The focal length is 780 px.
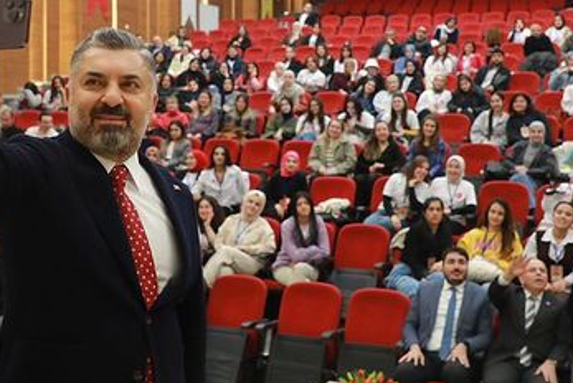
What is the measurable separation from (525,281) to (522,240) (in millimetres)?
1237

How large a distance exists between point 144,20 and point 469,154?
749 centimetres

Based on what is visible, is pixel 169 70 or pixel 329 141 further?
pixel 169 70

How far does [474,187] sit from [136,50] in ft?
16.9

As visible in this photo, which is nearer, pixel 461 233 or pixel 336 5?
pixel 461 233

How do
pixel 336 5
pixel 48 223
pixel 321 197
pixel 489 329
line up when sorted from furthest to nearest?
pixel 336 5
pixel 321 197
pixel 489 329
pixel 48 223

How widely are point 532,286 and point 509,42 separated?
21.9 ft

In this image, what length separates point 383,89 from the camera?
8.37 m

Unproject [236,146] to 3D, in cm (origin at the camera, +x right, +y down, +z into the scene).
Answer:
(-48, -44, 758)

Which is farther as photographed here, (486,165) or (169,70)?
(169,70)

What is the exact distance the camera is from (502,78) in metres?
8.13

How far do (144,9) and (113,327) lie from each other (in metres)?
11.9

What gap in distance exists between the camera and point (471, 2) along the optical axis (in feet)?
47.4

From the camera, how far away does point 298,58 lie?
392 inches

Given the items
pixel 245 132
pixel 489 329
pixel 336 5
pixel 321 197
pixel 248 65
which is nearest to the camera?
pixel 489 329

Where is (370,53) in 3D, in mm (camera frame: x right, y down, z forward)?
(1120, -1834, 10296)

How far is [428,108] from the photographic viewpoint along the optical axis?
8.00 meters

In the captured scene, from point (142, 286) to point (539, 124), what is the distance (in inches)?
213

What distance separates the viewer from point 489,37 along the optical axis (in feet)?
29.8

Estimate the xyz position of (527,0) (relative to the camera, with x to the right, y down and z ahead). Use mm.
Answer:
(4393, -3472, 13973)

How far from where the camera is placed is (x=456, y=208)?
219 inches

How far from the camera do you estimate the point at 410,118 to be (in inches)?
290

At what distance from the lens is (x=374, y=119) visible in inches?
301
